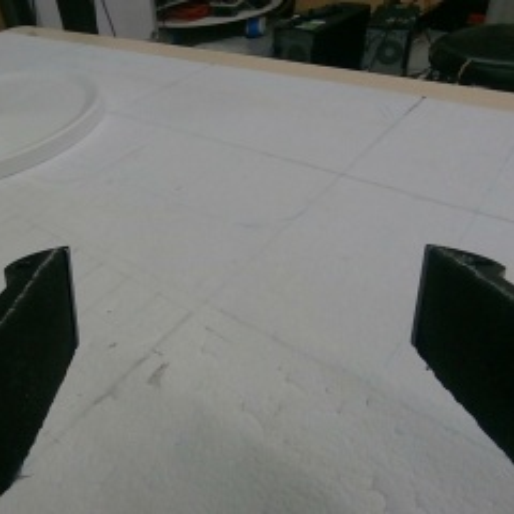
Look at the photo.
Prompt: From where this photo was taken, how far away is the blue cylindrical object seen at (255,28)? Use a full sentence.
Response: Looking through the camera, the blue cylindrical object seen at (255,28) is about 102.1 inches away.

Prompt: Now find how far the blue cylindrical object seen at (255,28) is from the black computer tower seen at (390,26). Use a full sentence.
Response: Going straight from the black computer tower seen at (390,26) to the blue cylindrical object seen at (255,28) covers 49.9 inches.

